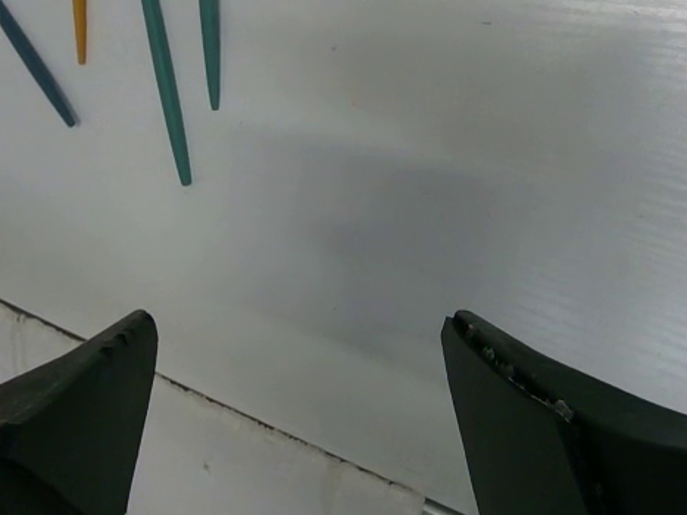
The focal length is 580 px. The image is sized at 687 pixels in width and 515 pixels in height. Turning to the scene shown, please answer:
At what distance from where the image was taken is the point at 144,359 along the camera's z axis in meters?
0.136

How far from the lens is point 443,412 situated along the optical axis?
26.8 cm

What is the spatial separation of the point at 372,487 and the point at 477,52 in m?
0.209

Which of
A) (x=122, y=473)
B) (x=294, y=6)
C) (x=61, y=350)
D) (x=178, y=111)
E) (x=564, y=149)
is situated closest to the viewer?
(x=122, y=473)

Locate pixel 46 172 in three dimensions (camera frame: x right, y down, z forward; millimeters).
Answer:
(-174, -49, 325)

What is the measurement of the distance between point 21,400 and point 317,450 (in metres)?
0.234

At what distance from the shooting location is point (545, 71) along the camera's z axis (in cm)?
20.7

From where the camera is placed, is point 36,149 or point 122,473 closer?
point 122,473

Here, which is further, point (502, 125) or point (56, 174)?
point (56, 174)

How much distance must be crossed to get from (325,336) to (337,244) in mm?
48

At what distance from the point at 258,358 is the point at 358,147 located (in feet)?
0.411

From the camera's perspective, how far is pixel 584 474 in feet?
0.260

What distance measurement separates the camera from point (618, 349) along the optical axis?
8.98 inches

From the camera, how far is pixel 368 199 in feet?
0.820

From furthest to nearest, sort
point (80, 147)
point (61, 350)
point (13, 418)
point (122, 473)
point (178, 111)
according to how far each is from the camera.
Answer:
point (61, 350) → point (80, 147) → point (178, 111) → point (122, 473) → point (13, 418)

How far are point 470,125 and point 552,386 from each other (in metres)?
0.147

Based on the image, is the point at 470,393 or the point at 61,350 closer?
the point at 470,393

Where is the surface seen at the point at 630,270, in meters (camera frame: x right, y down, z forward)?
(0.105, 0.004, 0.218)

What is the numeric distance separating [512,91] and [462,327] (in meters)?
0.115

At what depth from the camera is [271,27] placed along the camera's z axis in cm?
24.2

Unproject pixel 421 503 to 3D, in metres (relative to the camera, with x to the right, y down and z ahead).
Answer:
(0.037, 0.119, 0.286)

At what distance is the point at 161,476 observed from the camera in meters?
0.354

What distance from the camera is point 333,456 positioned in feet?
0.992
